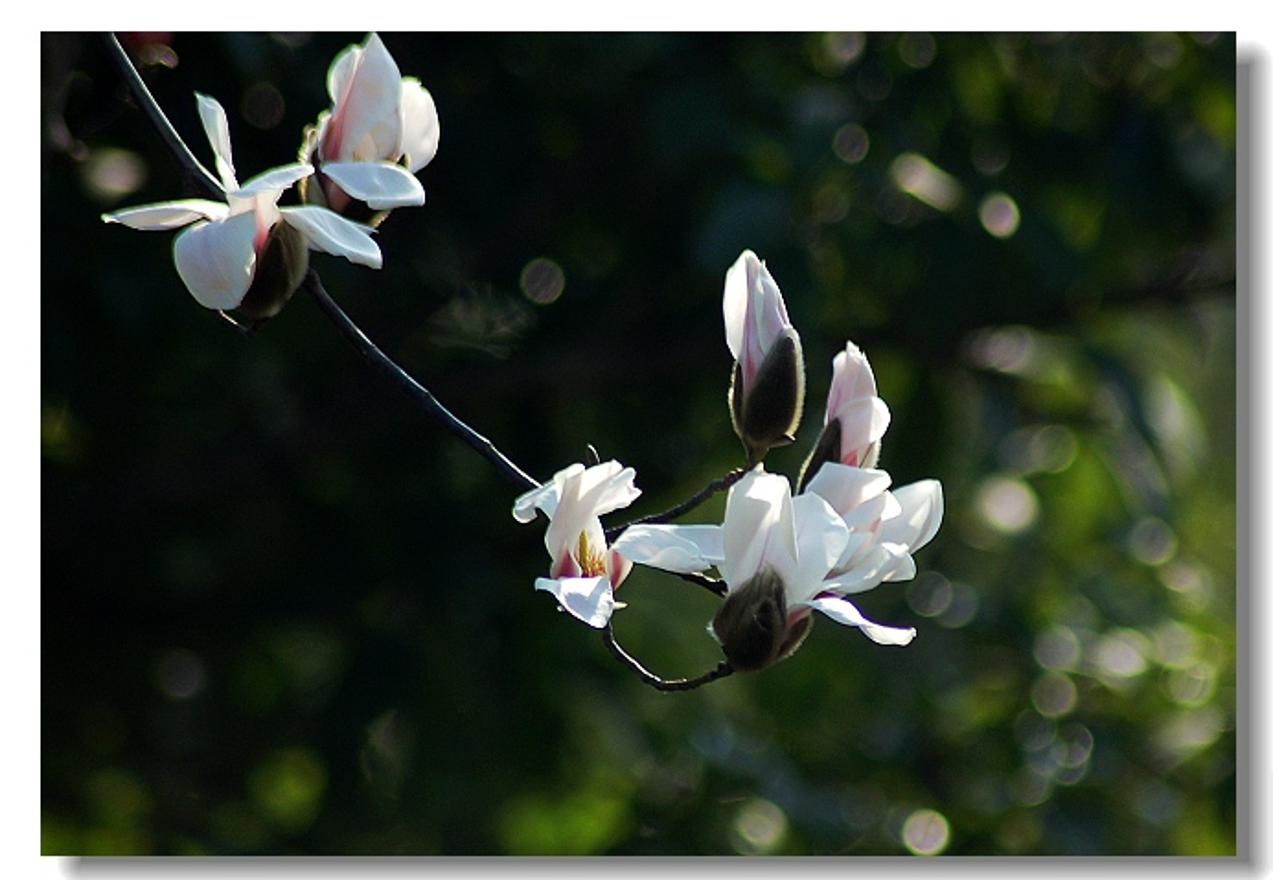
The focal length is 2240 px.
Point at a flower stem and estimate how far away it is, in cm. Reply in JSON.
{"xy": [414, 387], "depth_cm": 77.3}
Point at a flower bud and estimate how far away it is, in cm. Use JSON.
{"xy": [762, 359], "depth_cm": 79.7}
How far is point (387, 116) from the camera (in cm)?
84.3
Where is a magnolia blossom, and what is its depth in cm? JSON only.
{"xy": [799, 556], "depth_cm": 76.5}
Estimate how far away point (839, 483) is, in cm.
78.2
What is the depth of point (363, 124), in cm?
84.1
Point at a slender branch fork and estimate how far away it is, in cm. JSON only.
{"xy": [411, 382], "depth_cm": 77.8}
